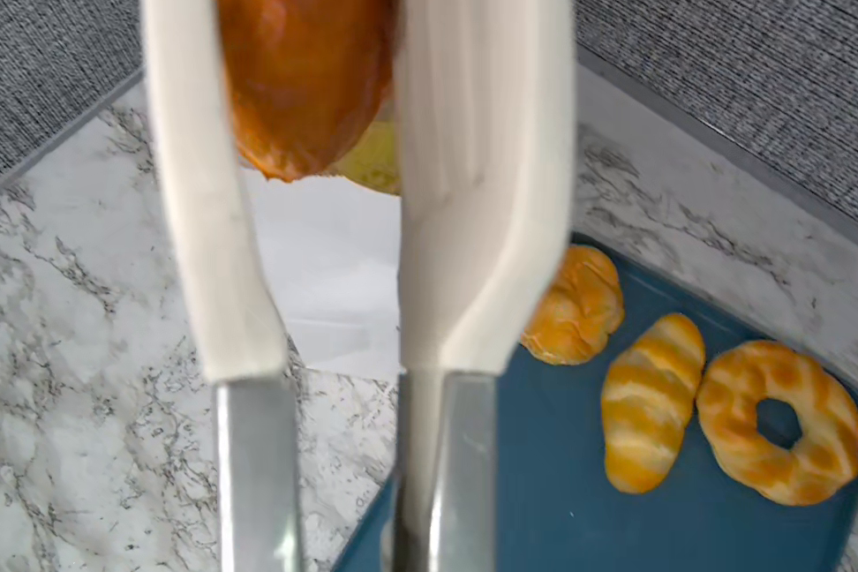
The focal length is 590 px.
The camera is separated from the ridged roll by 16.1 in.
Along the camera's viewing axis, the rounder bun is 16.9 in out.
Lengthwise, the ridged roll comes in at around 5.0 in.
